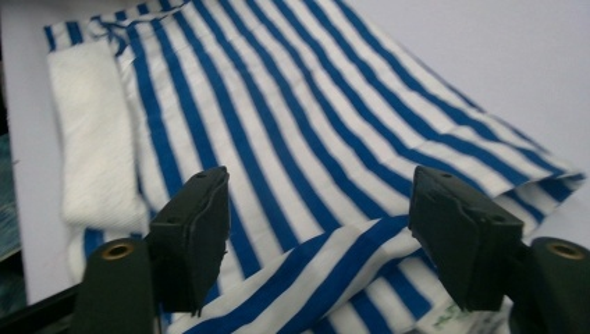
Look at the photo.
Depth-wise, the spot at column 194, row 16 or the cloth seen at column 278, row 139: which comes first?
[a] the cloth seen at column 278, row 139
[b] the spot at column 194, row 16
a

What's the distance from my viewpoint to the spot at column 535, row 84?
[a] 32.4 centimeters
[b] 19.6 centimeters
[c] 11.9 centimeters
b

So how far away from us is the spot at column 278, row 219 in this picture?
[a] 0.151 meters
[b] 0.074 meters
a

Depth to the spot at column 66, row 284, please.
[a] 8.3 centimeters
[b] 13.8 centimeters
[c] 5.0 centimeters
b

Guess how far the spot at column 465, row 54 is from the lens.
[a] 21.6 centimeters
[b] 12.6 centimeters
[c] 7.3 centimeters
a

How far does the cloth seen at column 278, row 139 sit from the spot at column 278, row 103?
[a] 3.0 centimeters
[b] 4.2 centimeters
a

